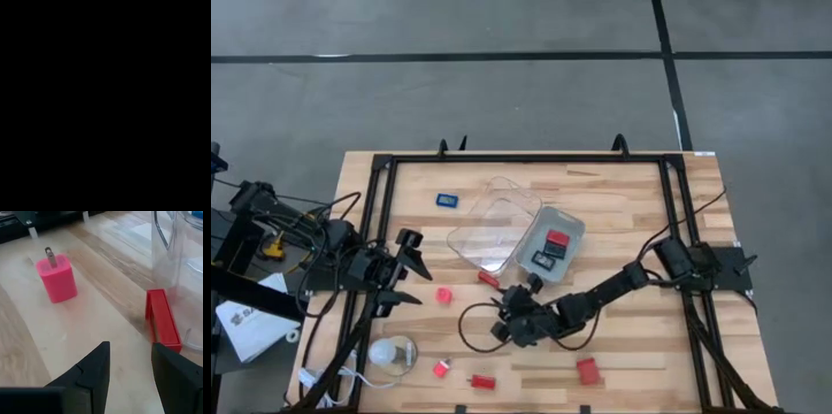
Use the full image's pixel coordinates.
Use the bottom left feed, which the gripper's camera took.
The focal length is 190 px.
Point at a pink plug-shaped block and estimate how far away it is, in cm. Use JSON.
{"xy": [58, 276], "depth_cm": 19.8}
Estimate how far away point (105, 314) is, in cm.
20.0
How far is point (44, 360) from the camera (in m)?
0.17
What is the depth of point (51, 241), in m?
0.33
